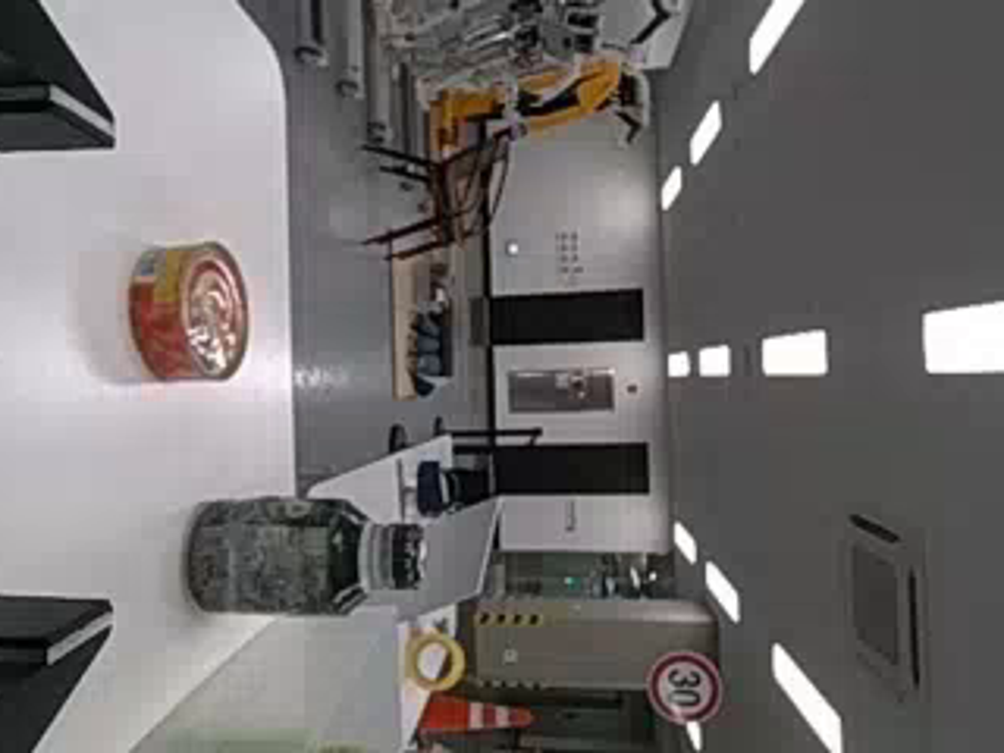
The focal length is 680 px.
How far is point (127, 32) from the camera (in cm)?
35.1
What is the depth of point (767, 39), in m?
4.991
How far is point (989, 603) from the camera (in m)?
2.701
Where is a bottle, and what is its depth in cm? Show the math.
Position in the image: (283, 556)
Edge pixels: (189, 556), (421, 556)
Size in pixels = 421 - 189 = 232 px
Real size ≈ 13.3 cm
Depth = focal length * real size / size in pixels = 680 * 13.3 / 232 = 39.0 cm
